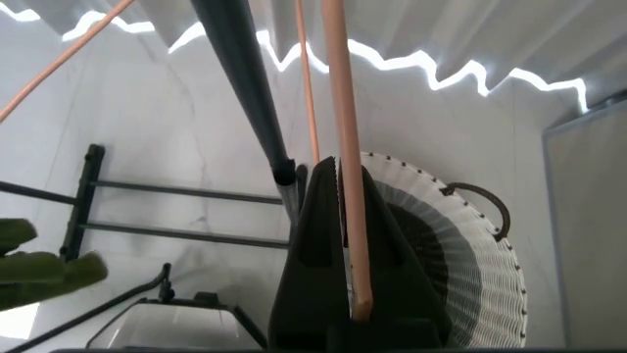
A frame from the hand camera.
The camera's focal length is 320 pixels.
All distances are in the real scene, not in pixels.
measured distance the point at <72, 120> to the point at <555, 28>:
161 cm
range to the point at <126, 230>:
106 cm
the point at <247, 166> depth (from camera):
112 cm
nearer item, the point at <72, 120> vs the point at <555, 28>:
The point at <555, 28>
distance camera to the point at <155, 88>:
118 cm
range to the point at <525, 174>:
115 cm
